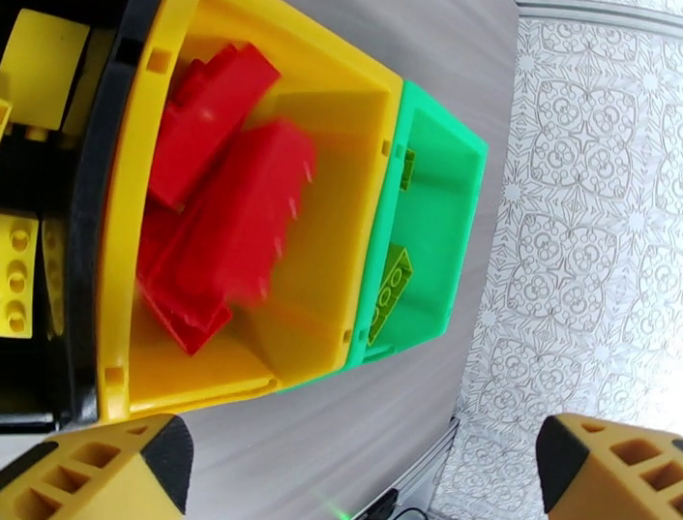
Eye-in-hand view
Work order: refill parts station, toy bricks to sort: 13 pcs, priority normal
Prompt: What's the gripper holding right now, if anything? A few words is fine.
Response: Nothing, it's open and empty

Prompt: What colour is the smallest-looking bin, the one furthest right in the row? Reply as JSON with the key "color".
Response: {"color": "green"}

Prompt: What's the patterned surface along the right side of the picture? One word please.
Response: Floor

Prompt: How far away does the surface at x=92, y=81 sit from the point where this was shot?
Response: 8.4 centimetres

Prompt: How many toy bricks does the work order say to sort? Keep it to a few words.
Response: 13 pcs

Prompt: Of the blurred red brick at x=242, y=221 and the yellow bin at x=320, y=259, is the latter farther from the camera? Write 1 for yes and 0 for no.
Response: 1

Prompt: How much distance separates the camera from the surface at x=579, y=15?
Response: 44.0 centimetres

